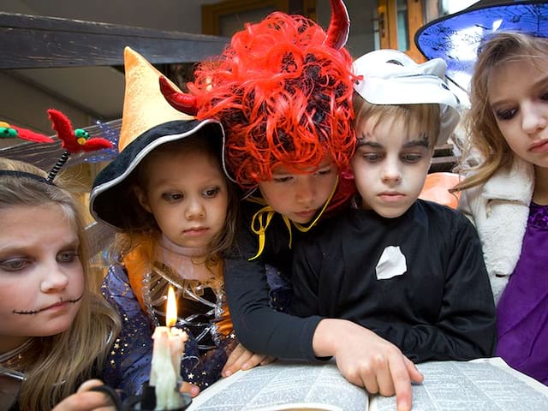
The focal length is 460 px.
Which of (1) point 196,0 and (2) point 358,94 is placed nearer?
(2) point 358,94

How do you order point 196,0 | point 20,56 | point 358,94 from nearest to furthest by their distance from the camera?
point 358,94 < point 20,56 < point 196,0

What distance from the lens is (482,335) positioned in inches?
29.4

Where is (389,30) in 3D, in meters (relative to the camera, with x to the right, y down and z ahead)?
(0.69, -1.04, 2.72)

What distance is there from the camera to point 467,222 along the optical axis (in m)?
0.86

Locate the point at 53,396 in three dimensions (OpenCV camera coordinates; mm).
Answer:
(-369, 320, 765)

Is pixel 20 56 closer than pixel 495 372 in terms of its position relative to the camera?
No

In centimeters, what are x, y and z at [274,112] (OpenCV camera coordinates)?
(0, -14, 71)

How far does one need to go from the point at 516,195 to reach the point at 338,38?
0.48 metres

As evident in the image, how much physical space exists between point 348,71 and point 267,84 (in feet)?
0.47

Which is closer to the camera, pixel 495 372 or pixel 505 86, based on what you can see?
pixel 495 372

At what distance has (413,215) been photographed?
0.84 meters

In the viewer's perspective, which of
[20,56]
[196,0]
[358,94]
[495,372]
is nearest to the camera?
[495,372]

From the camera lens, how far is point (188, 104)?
2.55ft

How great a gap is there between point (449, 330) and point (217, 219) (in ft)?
1.44

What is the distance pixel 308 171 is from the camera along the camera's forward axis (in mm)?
759

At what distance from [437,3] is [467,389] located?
8.21 feet

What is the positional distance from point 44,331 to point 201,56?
4.70ft

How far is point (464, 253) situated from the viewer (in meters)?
0.82

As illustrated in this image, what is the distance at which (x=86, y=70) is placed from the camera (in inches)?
123

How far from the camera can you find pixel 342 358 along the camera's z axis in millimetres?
639

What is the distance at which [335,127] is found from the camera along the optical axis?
0.72 meters

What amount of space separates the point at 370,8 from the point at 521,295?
101 inches
